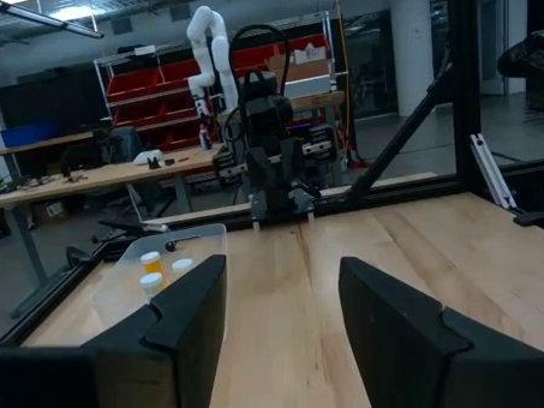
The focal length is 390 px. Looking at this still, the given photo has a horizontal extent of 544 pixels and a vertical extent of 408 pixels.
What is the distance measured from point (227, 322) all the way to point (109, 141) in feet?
10.453

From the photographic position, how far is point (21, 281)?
118.45 inches

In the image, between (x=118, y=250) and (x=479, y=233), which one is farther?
(x=118, y=250)

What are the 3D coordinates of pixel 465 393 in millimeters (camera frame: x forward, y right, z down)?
(56, 28, 27)

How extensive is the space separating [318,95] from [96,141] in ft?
6.654

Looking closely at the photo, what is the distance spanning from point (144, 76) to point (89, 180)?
1911mm

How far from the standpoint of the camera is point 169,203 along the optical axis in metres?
3.631

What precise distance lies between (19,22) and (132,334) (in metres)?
5.882

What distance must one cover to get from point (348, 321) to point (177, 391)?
0.052 metres

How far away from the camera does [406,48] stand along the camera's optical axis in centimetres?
498.5

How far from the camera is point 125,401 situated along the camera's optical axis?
0.040 m

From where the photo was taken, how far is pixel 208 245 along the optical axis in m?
0.715

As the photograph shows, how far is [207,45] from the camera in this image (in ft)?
7.401

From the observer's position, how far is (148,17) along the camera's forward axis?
16.007ft

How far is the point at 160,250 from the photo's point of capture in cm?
70.6

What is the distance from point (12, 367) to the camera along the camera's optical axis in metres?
0.034

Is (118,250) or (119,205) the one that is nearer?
(118,250)

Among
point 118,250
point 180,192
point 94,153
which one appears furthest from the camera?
point 94,153

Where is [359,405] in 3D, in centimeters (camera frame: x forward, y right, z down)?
(32.6, 7.3, 16.9)

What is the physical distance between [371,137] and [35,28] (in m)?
4.377

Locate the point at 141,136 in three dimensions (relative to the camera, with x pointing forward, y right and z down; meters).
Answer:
(3.757, -1.282, -0.663)

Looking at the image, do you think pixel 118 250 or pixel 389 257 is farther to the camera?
pixel 118 250

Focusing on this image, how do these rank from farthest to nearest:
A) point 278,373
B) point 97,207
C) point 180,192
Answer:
point 97,207
point 180,192
point 278,373
